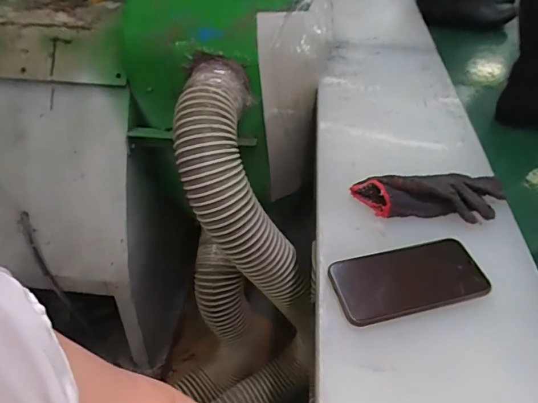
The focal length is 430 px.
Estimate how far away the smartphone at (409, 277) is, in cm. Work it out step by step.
Edges: (338, 297), (475, 263)
Actual span across the line of sight ≈ 14.8 cm
Span in pixels = √((475 − 338)² + (297 − 263)²) = 141 px
Depth = focal length × actual span / span in pixels = 430 × 14.8 / 141 = 45.1 cm
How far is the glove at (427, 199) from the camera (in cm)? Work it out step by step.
Edges: (349, 189), (505, 199)
Actual span across the line of sight ≈ 19.2 cm
Span in pixels = √((505 − 349)² + (199 − 189)²) = 156 px
Depth = focal length × actual span / span in pixels = 430 × 19.2 / 156 = 52.9 cm
